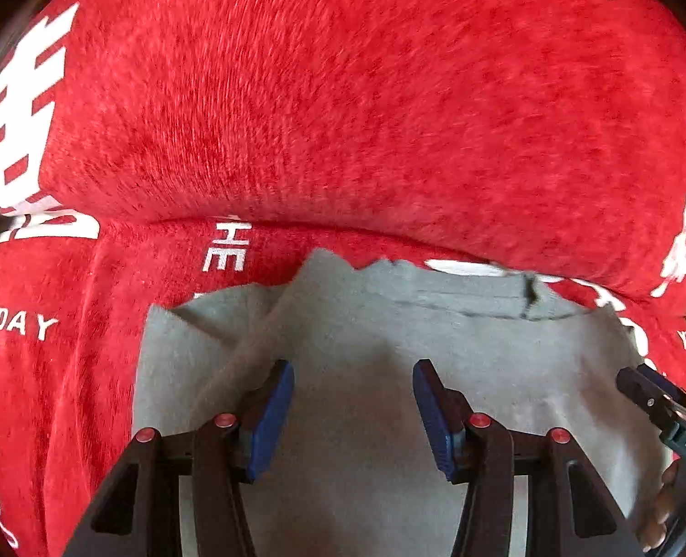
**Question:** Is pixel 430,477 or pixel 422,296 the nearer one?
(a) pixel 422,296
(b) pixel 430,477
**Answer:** b

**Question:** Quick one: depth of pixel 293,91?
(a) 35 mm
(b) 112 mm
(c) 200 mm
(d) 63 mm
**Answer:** b

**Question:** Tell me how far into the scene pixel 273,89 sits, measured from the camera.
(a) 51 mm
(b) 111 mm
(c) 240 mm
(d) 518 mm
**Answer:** b

